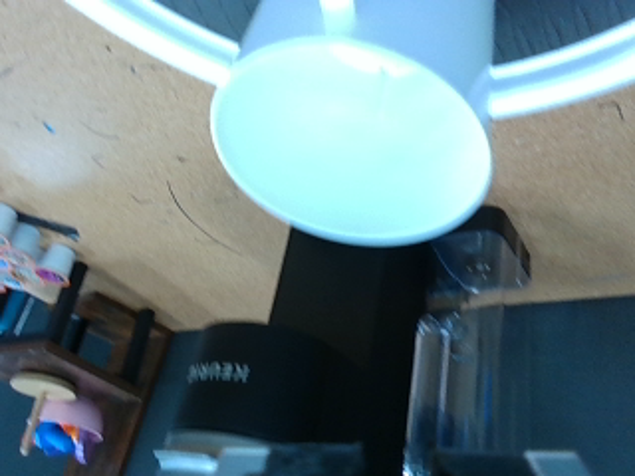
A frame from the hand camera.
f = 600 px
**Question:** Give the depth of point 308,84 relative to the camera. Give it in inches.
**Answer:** 7.7

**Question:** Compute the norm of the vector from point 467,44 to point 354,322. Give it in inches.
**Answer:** 15.7

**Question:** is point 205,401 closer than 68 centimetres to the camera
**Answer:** yep

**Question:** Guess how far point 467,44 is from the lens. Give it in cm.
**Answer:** 14.3

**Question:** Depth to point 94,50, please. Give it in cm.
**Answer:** 51.9

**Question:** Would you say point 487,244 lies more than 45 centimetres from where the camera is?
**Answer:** yep

